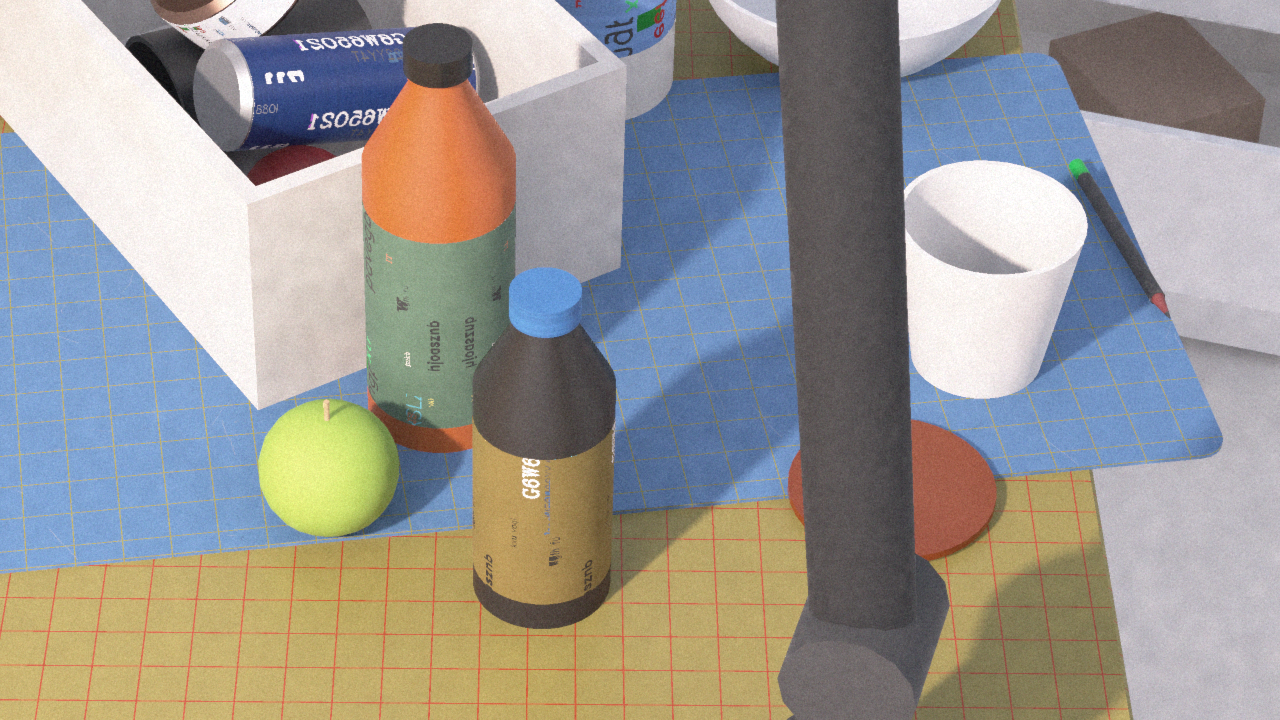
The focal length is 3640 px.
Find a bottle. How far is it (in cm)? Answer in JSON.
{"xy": [435, 244], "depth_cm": 158.0}
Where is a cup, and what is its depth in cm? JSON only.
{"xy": [987, 235], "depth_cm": 171.8}
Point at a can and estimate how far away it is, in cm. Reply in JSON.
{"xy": [300, 87], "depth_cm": 171.0}
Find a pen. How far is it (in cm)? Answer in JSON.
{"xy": [1119, 235], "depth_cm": 178.3}
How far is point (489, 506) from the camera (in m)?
1.543
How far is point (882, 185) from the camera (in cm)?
127.4
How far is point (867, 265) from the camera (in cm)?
129.1
